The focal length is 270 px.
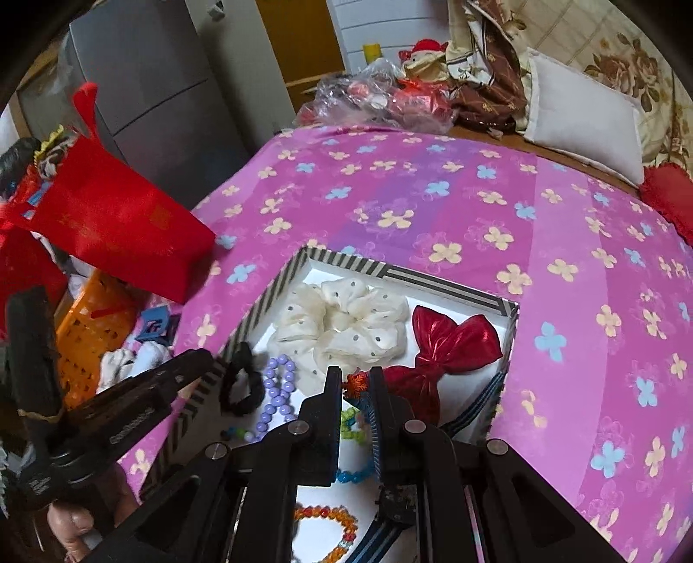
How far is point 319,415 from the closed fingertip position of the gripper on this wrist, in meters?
0.042

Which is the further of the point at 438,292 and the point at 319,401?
the point at 438,292

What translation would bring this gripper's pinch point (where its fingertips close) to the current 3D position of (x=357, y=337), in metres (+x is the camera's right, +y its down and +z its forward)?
(0.006, -0.013, 0.077)

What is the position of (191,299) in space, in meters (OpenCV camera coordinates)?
(-0.220, -0.010, 0.327)

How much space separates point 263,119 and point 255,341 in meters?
1.478

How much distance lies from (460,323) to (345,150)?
1.547ft

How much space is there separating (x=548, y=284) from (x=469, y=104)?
1.953 feet

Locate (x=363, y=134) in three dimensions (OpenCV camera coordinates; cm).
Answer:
(3.4, -41.9, 55.0)

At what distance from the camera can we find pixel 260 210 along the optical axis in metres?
0.419

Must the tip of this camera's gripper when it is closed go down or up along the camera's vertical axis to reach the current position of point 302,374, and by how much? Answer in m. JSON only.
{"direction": "down", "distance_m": 0.022}

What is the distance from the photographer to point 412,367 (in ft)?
0.685

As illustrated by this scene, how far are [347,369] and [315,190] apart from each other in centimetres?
33.0

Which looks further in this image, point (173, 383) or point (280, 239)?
point (280, 239)

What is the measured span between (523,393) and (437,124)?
0.626m

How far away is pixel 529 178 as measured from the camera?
1.115 ft

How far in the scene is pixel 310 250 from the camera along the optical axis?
279 millimetres

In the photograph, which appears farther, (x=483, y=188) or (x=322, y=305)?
(x=483, y=188)

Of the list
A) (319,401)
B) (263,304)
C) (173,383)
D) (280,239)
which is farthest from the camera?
(280,239)

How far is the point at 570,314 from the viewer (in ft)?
0.666

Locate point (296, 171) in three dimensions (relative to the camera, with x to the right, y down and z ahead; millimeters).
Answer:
(-101, -263, 462)

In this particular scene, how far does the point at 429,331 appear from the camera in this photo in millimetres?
202

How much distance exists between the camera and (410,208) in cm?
33.8

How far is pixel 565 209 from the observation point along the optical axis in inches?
11.21

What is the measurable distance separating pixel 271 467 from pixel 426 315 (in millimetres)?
172

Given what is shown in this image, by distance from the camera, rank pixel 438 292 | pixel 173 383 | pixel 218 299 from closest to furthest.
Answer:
1. pixel 173 383
2. pixel 438 292
3. pixel 218 299

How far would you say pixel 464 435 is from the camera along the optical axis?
0.172 m

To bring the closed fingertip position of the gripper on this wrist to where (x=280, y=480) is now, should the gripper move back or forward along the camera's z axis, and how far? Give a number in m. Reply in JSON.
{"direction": "back", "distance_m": 0.073}
